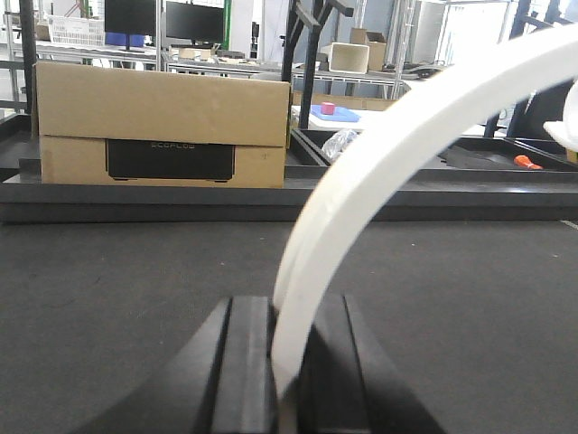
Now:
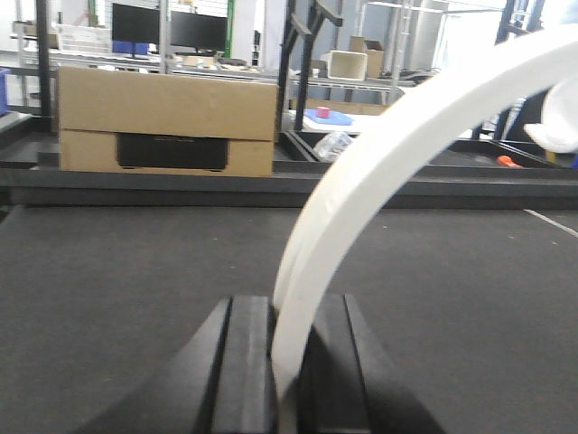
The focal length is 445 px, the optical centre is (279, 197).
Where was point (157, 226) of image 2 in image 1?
[154, 246]
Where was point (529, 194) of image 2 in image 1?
[563, 203]
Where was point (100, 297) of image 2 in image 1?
[86, 343]
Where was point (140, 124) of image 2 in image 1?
[133, 129]
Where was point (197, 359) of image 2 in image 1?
on the gripper
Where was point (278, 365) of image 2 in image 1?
moved
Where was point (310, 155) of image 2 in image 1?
[320, 158]
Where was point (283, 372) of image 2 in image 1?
moved
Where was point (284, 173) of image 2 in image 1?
[293, 180]
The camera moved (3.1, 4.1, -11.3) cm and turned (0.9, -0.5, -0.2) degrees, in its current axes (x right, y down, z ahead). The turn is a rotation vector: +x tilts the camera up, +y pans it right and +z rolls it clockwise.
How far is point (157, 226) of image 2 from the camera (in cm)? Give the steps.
Same point in image 1: (154, 246)
Lens distortion: small
With the camera's turn undone = (154, 246) rotated by (-0.9, 0.5, 0.2) degrees = (158, 253)
Shift in y = 253 - 226 = 27 px
Pixels from centre = 253 - 197 = 56 px
Depth = (focal length × move down - pixels from centre × move ahead) / shift = (445 × 4.1 - 56 × (-11.3)) / 27 = (1824.5 - (-632.8)) / 27 = 2457.3 / 27 = 91.0 cm
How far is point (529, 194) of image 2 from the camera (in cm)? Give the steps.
Same point in image 1: (563, 203)
Lens distortion: small
With the camera's turn undone = (563, 203) rotated by (-0.9, 0.5, 0.2) degrees = (569, 211)
Shift in x = 569 - 529 = 40 px
Pixels from centre = 569 - 279 = 290 px
Depth = (focal length × move right - pixels from centre × move ahead) / shift = (445 × 3.1 - 290 × (-11.3)) / 40 = (1379.5 - (-3277)) / 40 = 4656.5 / 40 = 116.4 cm
